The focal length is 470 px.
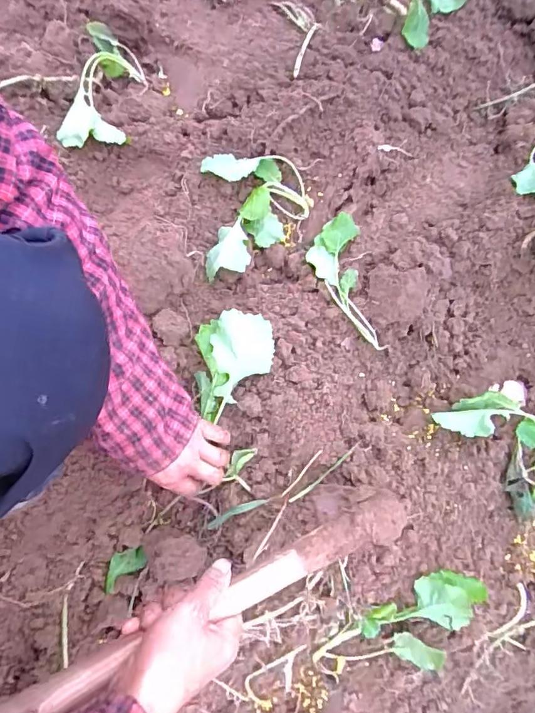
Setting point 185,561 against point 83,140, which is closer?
point 185,561

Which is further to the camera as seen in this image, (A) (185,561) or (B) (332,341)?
(B) (332,341)

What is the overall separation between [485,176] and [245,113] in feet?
1.079

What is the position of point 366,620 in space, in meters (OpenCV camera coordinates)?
(0.113, 0.301, 0.539)

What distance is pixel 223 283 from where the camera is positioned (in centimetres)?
56.2

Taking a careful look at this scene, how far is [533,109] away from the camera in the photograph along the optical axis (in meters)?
0.646

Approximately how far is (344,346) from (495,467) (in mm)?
233

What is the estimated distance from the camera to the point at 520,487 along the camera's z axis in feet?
1.902

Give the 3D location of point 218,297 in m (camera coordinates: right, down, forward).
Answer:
(-0.058, -0.070, 0.556)

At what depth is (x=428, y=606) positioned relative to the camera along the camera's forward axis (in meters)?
0.523

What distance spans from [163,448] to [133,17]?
0.565m

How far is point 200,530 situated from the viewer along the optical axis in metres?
0.545

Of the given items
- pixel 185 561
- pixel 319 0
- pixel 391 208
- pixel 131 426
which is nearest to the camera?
pixel 131 426

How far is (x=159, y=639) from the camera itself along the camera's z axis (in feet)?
1.058

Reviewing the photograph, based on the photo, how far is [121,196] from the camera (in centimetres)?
59.4

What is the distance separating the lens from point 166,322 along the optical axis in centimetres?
50.6

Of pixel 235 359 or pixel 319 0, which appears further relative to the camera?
pixel 319 0

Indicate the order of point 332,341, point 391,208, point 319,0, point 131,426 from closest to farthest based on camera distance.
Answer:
1. point 131,426
2. point 332,341
3. point 391,208
4. point 319,0

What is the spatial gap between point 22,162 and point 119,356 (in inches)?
6.28

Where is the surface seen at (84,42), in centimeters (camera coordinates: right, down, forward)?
(-23.7, -40.6, 61.1)

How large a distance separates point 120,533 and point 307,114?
546 millimetres

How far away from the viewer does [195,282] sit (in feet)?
1.809

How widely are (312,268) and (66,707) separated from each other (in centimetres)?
46.3
